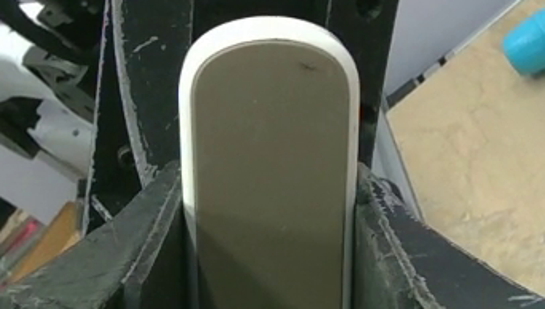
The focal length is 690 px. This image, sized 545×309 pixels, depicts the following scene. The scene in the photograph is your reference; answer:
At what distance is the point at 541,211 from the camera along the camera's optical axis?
49.2 cm

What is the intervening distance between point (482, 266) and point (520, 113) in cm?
50.9

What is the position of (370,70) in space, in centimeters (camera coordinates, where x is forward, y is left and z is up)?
(19.8, -2.8, 2.4)

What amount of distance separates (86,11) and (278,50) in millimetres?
173

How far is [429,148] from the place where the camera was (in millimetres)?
629

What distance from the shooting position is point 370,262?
104 mm

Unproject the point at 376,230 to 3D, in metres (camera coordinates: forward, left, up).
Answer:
(0.107, -0.016, -0.011)

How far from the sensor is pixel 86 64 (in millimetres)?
300

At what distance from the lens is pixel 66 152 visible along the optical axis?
54.5 cm

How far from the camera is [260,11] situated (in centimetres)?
18.8

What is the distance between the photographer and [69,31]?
0.277m

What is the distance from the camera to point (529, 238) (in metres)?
0.487

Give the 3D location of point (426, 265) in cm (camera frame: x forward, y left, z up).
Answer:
(9.3, -2.0, -1.4)

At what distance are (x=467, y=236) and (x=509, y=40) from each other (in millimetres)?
164

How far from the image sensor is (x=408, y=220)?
0.111m
